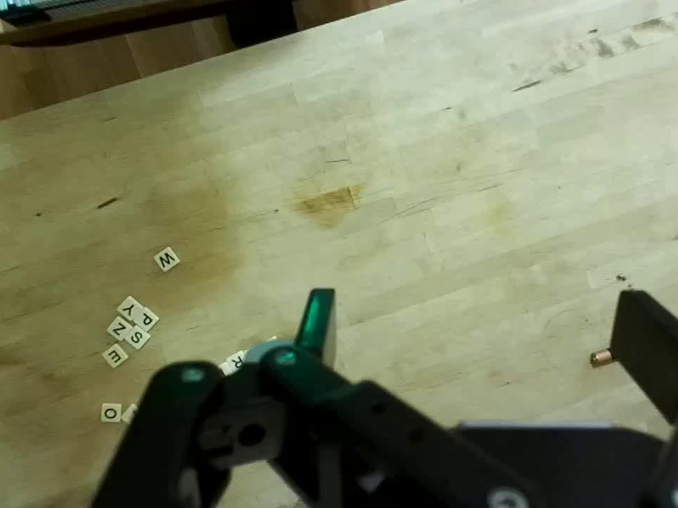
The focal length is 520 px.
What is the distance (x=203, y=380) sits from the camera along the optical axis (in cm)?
10.8

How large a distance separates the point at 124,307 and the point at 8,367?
0.13 metres

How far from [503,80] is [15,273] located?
529 millimetres

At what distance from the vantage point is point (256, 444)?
0.12 metres

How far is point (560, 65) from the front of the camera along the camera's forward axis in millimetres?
527

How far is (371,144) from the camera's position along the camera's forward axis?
1.744 feet

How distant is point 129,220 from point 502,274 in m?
0.39

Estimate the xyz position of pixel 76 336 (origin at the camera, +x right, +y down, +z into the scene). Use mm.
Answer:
(-264, 84, 545)

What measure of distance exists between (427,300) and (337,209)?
0.14m

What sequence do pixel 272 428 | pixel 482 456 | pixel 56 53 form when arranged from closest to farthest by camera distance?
pixel 482 456 → pixel 272 428 → pixel 56 53

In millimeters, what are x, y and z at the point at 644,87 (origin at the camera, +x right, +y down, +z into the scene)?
(324, -177, 529)

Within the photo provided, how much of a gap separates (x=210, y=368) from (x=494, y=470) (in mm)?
64

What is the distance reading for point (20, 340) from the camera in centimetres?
54.4

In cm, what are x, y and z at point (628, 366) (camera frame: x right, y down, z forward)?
(8.4, 3.3, 14.5)

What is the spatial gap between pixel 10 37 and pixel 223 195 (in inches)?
11.82

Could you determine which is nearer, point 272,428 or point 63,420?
point 272,428

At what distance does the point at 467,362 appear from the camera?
0.55m

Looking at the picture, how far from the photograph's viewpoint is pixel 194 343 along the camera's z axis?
0.55 metres

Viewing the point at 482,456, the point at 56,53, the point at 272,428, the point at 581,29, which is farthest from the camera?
the point at 56,53

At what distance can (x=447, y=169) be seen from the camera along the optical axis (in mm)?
535

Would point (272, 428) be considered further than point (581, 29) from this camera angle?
No

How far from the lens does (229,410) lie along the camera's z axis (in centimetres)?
11.0
